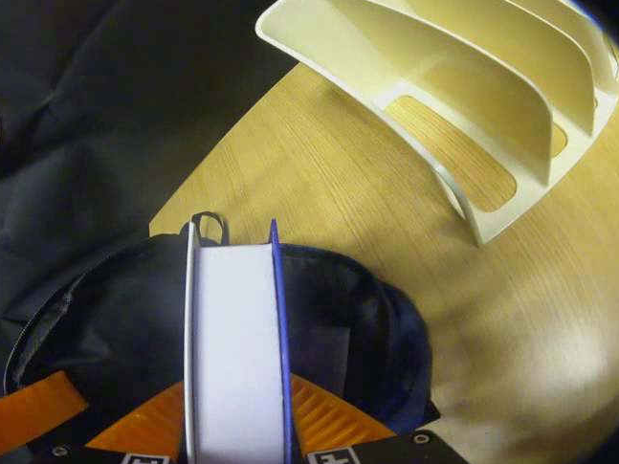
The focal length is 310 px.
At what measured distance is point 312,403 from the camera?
111 mm

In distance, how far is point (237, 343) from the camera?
11.4 cm

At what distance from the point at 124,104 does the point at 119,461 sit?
0.460m

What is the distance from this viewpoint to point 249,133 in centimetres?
48.0

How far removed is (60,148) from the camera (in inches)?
13.27

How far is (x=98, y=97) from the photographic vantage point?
30.4 cm

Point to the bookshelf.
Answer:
(454, 73)

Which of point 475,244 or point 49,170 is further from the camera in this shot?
point 49,170

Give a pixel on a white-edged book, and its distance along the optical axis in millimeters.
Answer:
(235, 312), 123 millimeters

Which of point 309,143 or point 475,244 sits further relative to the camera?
point 309,143

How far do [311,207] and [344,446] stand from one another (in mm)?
310

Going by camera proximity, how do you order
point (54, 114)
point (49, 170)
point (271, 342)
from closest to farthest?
1. point (271, 342)
2. point (54, 114)
3. point (49, 170)

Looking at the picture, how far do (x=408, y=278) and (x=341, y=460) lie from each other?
22.3cm

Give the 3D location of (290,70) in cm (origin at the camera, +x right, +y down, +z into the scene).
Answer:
(-1.3, -31.4, 45.6)

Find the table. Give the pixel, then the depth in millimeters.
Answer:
(378,208), 311 millimeters

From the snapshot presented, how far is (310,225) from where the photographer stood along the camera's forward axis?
0.357 m

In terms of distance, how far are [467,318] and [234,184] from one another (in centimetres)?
38.8

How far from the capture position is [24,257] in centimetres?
42.1

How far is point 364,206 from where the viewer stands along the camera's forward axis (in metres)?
0.322

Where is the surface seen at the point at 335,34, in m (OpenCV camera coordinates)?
(0.042, -0.215, 0.239)
